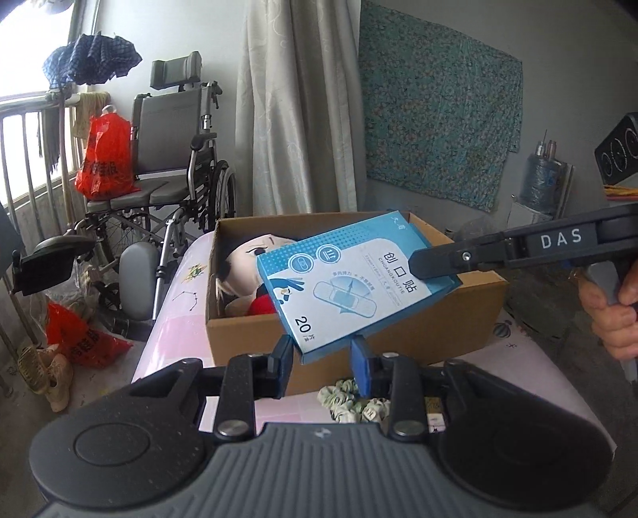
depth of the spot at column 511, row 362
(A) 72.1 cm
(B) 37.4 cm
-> B
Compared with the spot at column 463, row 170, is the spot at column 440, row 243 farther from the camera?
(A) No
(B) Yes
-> A
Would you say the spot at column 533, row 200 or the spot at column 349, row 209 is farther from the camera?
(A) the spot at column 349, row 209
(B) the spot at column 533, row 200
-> B
